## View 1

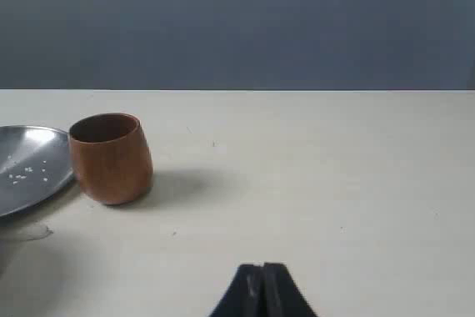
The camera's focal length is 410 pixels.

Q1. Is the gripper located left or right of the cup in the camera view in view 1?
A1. right

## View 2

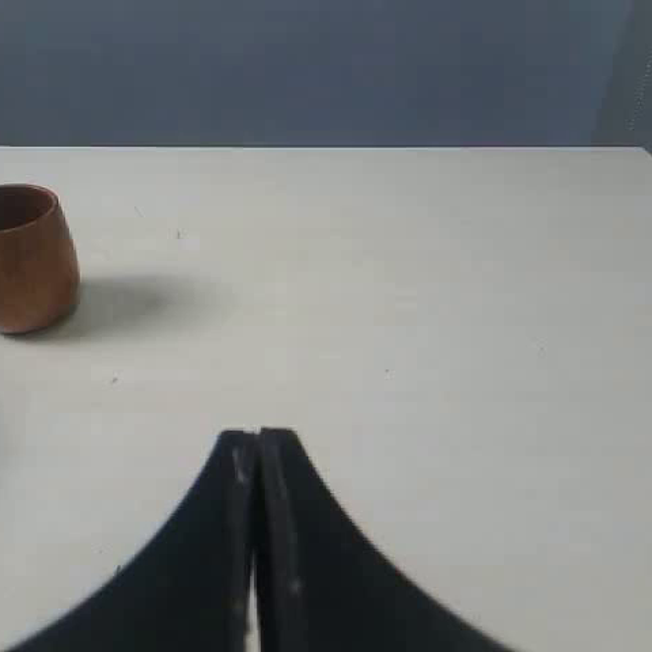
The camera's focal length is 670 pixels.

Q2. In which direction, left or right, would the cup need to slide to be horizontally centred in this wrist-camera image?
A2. right

